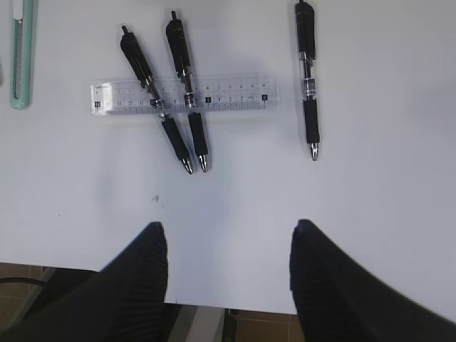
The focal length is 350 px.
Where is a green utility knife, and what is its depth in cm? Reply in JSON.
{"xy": [23, 73], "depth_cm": 32.5}
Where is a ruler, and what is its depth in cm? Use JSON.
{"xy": [243, 92], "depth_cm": 31.2}
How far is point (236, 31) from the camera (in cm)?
31.8
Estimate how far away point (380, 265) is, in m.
0.318
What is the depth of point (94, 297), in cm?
7.4
